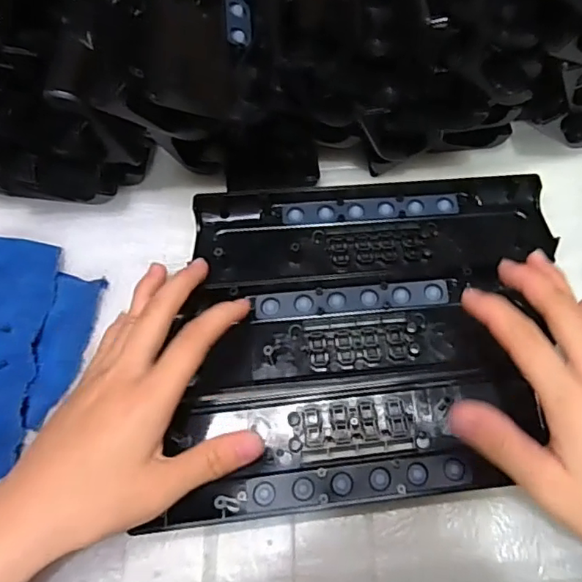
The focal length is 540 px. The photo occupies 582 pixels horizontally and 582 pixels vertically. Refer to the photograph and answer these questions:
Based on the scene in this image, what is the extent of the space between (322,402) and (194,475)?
8.4 centimetres

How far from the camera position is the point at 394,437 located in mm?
320

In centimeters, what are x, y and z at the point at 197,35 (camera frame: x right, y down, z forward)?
(-5.3, -15.9, 33.8)

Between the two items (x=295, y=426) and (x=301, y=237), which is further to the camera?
(x=301, y=237)

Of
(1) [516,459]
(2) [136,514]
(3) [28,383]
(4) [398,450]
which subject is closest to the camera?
(1) [516,459]

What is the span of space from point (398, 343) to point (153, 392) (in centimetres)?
14.8

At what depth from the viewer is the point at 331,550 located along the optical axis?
0.309 meters

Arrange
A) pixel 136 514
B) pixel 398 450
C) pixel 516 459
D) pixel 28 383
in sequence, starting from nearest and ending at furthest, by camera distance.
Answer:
1. pixel 516 459
2. pixel 136 514
3. pixel 398 450
4. pixel 28 383

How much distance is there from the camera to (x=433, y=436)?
1.046ft

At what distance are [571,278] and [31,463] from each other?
0.339 meters

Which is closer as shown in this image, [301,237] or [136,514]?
[136,514]

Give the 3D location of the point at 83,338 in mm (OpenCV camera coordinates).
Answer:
(-127, 29, 374)

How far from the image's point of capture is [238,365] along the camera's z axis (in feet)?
1.185

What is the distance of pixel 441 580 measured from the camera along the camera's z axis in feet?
0.969

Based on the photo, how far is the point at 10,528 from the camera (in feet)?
0.916

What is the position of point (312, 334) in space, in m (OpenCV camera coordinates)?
(0.018, 0.027, 0.353)

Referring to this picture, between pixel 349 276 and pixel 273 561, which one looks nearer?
pixel 273 561

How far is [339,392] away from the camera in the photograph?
1.102 feet

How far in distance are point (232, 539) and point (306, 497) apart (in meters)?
0.045

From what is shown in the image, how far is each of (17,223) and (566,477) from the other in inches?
15.05

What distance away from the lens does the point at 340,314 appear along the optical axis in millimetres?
358

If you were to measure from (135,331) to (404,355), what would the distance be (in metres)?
0.161

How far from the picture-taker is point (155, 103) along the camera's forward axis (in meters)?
0.310
